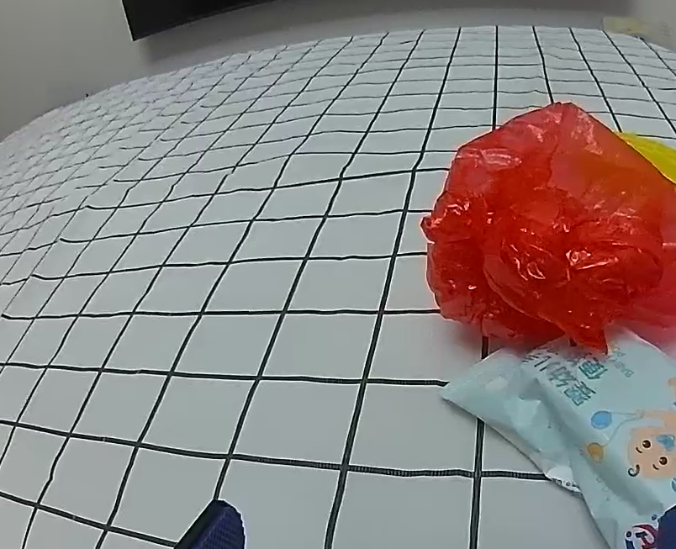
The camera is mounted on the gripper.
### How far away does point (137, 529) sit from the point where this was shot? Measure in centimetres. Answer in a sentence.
The estimated depth of point (137, 529) from the camera is 16.8 cm.

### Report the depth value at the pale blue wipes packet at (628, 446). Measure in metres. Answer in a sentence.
Looking through the camera, the pale blue wipes packet at (628, 446) is about 0.117 m away.

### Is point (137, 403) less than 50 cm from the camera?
Yep

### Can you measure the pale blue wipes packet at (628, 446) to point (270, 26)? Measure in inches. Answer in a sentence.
Taking depth into account, the pale blue wipes packet at (628, 446) and point (270, 26) are 60.4 in apart.

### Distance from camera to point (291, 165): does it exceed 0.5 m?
Nope

